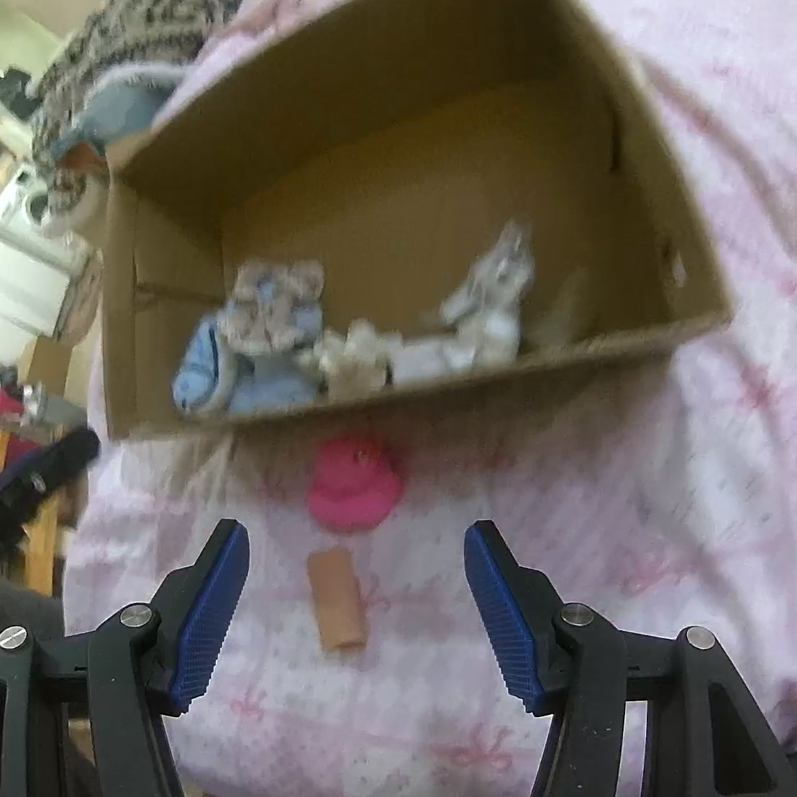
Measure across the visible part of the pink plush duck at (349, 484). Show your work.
Physical span ≈ 4.3 cm
Edges: (312, 475), (400, 497)
Span in the image = √((400 - 312)² + (497 - 475)²) = 91 px
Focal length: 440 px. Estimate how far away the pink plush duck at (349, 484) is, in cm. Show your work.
Depth = focal length × physical span / span in the image = 440 × 4.3 / 91 = 20.8 cm
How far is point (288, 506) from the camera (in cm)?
24.8
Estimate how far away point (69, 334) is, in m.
2.10
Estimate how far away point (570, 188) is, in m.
0.19
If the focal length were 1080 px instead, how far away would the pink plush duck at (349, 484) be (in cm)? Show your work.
Depth = focal length × physical span / span in the image = 1080 × 4.3 / 91 = 51.0 cm
